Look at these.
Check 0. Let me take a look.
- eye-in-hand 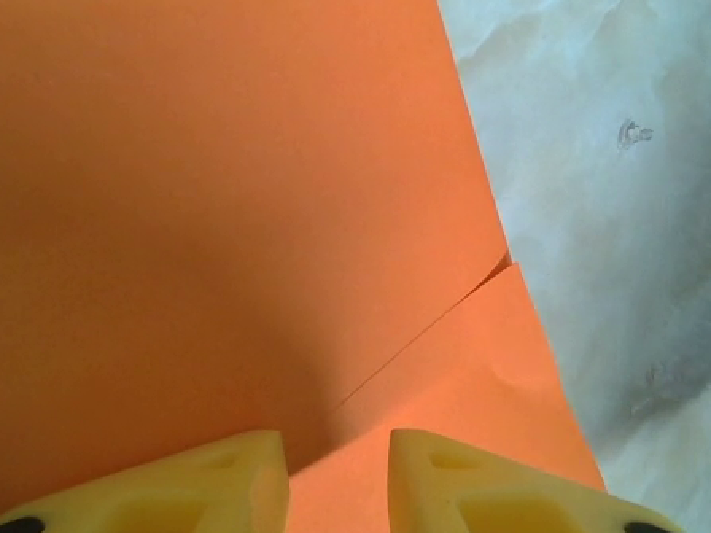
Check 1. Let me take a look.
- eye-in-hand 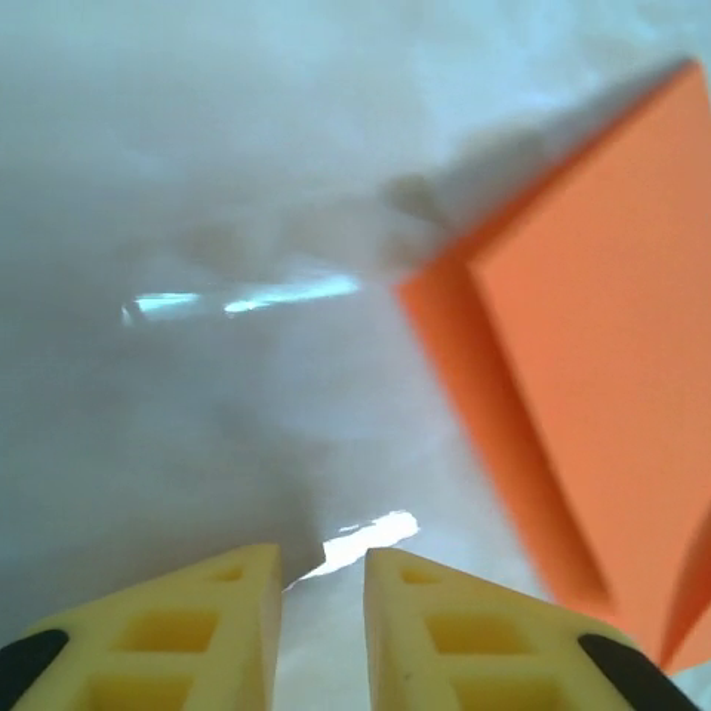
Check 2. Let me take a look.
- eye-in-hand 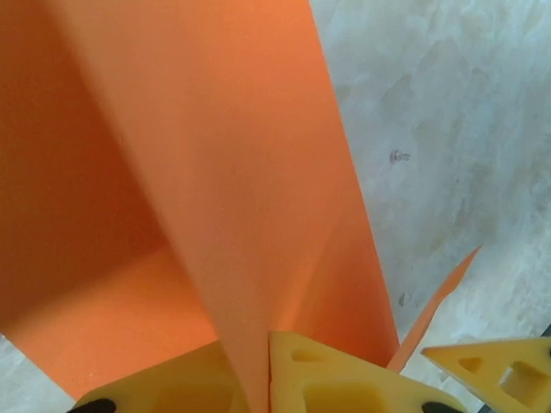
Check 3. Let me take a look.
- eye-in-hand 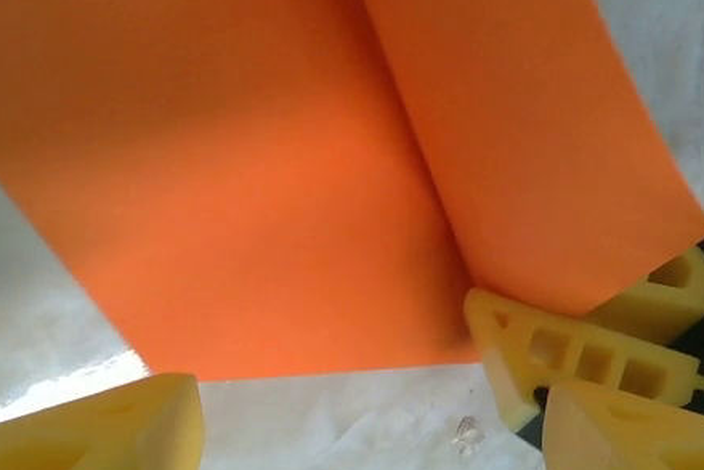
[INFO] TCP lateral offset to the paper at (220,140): Left by 3.3 centimeters
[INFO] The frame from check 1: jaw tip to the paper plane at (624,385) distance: 8.1 centimeters
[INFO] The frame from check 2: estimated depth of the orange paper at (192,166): 11.6 centimeters
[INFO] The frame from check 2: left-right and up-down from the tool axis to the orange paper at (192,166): Left by 1.9 centimeters and up by 2.4 centimeters
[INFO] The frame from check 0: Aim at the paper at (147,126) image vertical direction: Up
